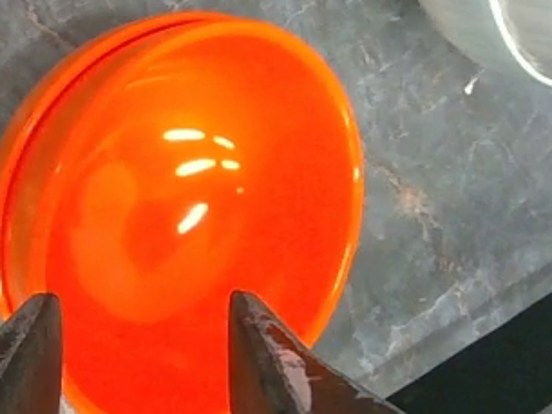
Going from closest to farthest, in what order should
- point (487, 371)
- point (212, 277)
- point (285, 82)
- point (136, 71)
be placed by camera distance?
point (136, 71), point (285, 82), point (212, 277), point (487, 371)

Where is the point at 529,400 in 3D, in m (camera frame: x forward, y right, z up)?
(0.335, 0.100, -0.079)

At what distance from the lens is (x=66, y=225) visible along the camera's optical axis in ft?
0.718

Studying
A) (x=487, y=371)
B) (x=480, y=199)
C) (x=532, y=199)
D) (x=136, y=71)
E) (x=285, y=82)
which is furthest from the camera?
(x=532, y=199)

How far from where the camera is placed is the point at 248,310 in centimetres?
13.0

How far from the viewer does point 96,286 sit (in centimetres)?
22.9

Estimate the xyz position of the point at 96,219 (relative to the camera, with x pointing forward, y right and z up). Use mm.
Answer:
(227, -54, -4)

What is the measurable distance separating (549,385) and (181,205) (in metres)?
0.187

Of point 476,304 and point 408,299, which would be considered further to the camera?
point 476,304

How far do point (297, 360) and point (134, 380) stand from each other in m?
0.126

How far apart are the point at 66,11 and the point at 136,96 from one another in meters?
0.039

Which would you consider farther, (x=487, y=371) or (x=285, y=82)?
(x=487, y=371)

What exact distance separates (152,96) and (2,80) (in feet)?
0.151

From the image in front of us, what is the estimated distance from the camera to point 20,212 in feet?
0.584

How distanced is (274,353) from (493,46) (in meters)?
0.190

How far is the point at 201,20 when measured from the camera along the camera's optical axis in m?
0.199

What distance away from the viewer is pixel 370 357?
1.208 feet

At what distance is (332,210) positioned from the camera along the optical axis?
24.1cm

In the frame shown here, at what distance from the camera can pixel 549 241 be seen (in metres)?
0.434

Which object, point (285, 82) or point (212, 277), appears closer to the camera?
point (285, 82)

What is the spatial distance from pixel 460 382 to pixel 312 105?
176mm

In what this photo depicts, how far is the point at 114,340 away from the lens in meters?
0.226

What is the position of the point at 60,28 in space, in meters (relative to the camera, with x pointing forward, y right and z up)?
(0.231, -0.066, 0.055)
